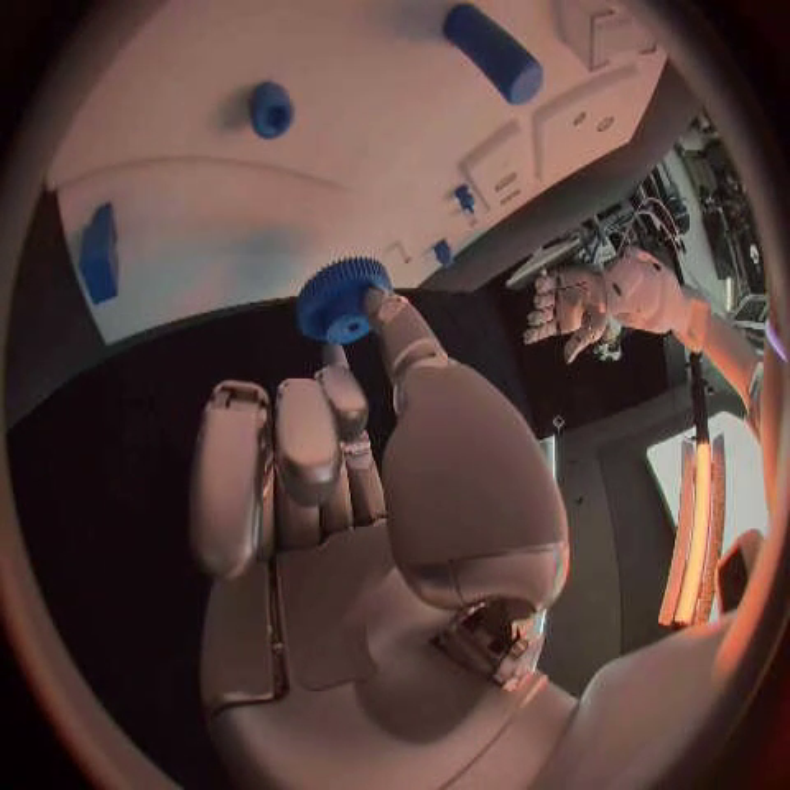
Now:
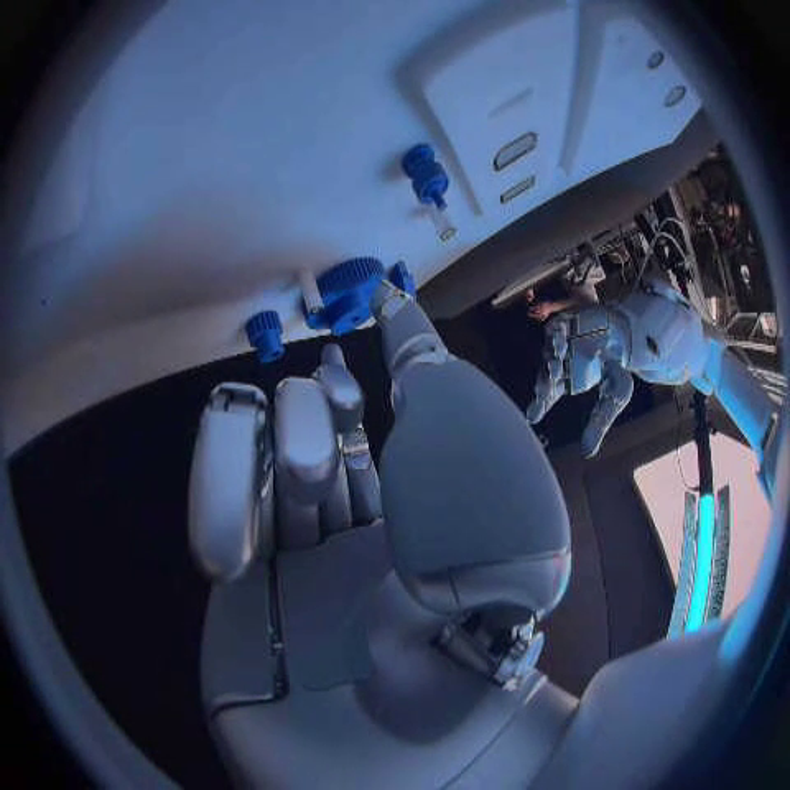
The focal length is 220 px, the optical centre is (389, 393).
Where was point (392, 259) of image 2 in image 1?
[440, 237]
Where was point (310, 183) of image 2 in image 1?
[419, 199]
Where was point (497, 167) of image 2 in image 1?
[498, 190]
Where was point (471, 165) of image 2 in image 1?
[485, 191]
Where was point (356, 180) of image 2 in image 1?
[435, 199]
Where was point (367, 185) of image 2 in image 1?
[439, 201]
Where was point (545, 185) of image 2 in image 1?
[529, 191]
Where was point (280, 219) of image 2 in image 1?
[403, 212]
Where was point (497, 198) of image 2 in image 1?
[499, 203]
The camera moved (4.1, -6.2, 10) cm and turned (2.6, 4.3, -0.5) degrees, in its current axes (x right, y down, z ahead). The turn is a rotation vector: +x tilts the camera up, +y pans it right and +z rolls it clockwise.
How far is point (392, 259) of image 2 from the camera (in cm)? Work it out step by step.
Match in image 1: (440, 237)
Lens distortion: too large to triangulate
Depth ≈ 14.2 cm
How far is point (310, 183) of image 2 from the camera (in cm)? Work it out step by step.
Match in image 1: (419, 199)
Lens distortion: too large to triangulate
Depth ≈ 6.0 cm
